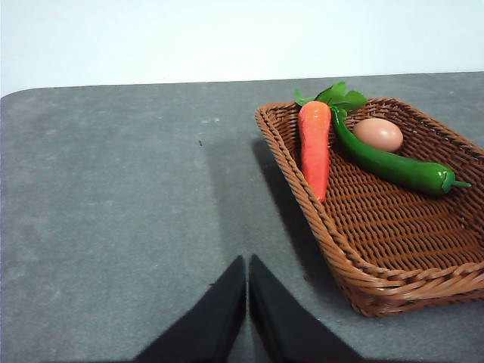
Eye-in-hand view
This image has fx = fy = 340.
- After releasing the green pepper at [431, 178], which way in the camera image should the wrist move to get to the carrot, left or right?
A. right
B. left
- B
- Placing cropped thumbnails of the green pepper at [431, 178] and the carrot side by side in their original left-to-right order, which would be at the left end, the carrot or the green pepper at [431, 178]?
A. the green pepper
B. the carrot
- B
